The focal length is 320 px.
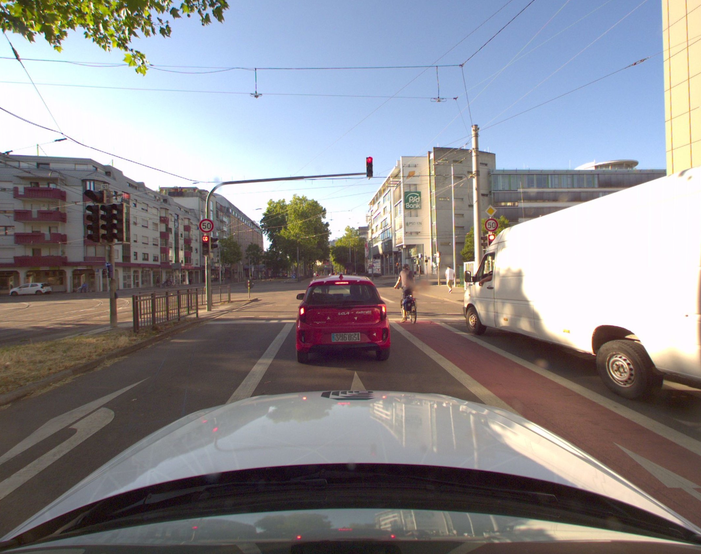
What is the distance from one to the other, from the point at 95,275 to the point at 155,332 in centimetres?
4357

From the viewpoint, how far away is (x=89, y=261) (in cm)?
3991

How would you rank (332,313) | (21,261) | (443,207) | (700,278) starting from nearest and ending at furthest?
(700,278), (332,313), (21,261), (443,207)

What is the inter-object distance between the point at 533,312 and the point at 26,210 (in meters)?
55.8

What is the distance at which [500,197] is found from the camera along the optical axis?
212 feet

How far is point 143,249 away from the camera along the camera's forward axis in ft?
170

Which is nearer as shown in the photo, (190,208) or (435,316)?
(435,316)

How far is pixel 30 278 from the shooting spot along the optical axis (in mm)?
42270

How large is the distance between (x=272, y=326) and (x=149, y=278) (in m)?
55.0

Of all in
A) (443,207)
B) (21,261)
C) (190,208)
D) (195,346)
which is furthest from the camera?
(190,208)

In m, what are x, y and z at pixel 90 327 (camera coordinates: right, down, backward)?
(-8.61, 1.63, -10.38)

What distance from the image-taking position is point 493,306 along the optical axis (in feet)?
22.7

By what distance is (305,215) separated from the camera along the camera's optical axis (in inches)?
2552

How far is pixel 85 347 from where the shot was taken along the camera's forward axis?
5.93 meters

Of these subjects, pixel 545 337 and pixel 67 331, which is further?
pixel 67 331

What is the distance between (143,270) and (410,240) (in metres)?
49.5

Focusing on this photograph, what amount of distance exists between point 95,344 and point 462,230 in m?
63.7

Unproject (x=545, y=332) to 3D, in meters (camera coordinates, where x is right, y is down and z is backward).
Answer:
(3.22, 0.89, -5.34)

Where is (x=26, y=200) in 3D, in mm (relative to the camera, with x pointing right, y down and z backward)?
(-40447, -9439, -38618)

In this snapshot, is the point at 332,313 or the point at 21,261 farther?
the point at 21,261

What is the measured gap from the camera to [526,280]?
5.81 metres

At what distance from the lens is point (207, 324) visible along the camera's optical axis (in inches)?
380

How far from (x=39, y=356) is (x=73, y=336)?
315cm
